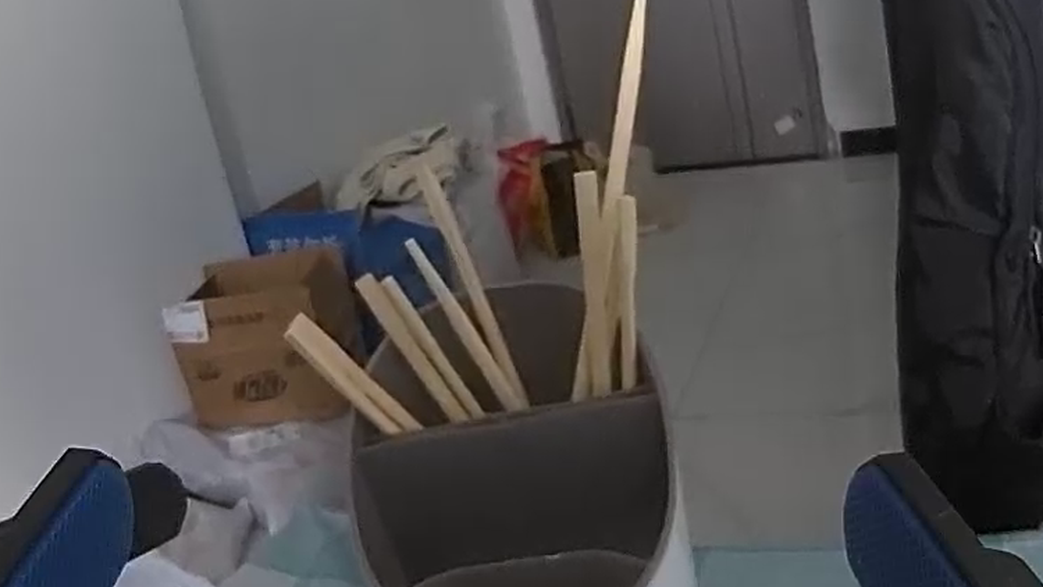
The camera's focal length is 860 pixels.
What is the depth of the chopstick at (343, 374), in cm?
31.0
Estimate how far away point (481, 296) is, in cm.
31.3
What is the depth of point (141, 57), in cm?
132.2
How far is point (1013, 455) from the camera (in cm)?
44.4
